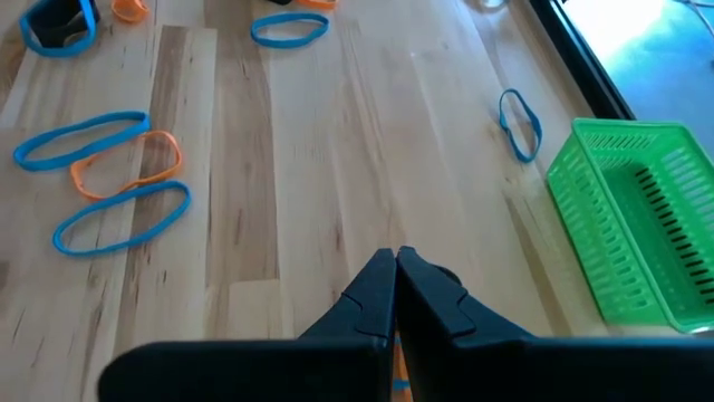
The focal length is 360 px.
distance from camera to the spot at [317, 75] - 31.3cm
distance from camera to the spot at [340, 246] - 24.3cm
distance from camera to the spot at [349, 293] - 7.3cm
distance from camera to the spot at [690, 68] - 210.3cm
distance from camera to the spot at [426, 363] - 7.1cm
distance from camera to the spot at [584, 296] - 26.3cm
